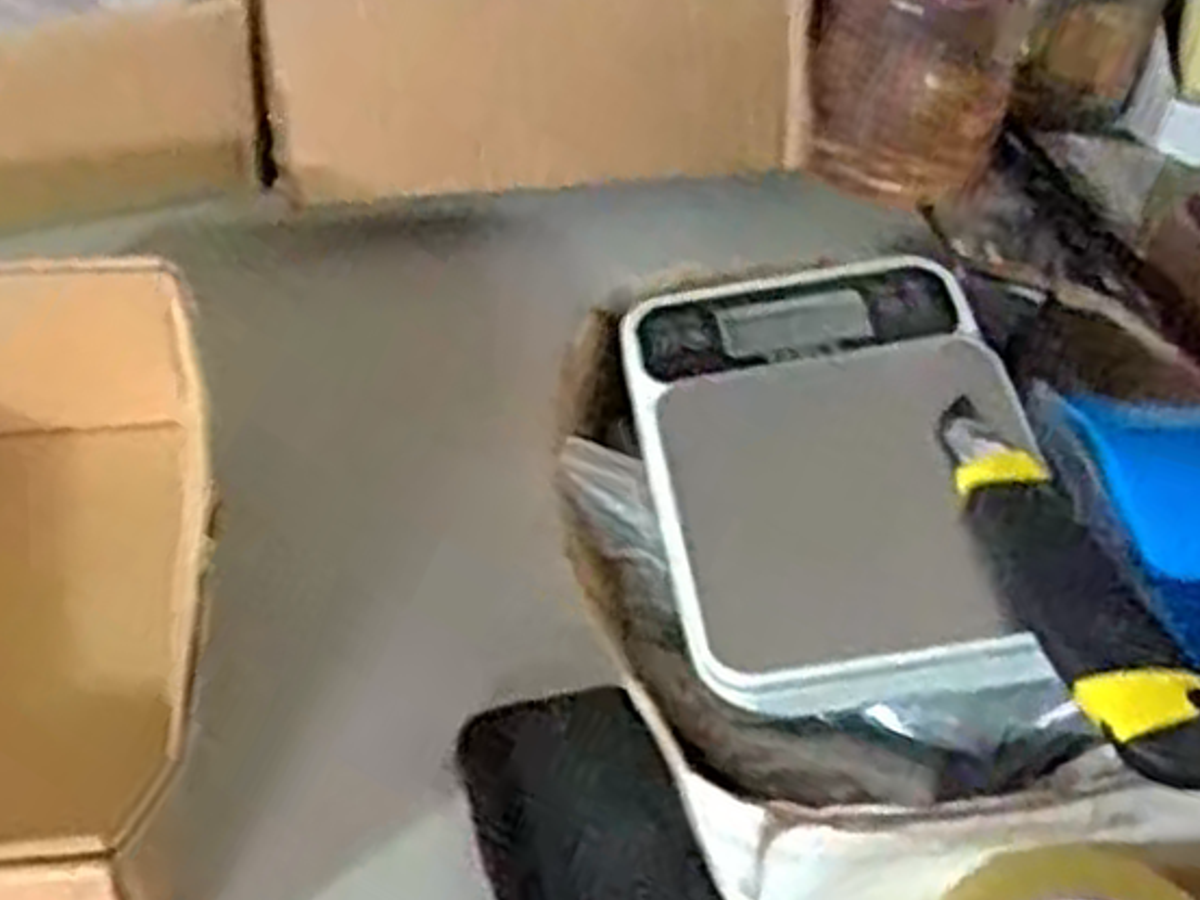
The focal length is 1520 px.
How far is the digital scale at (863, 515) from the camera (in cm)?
60.4
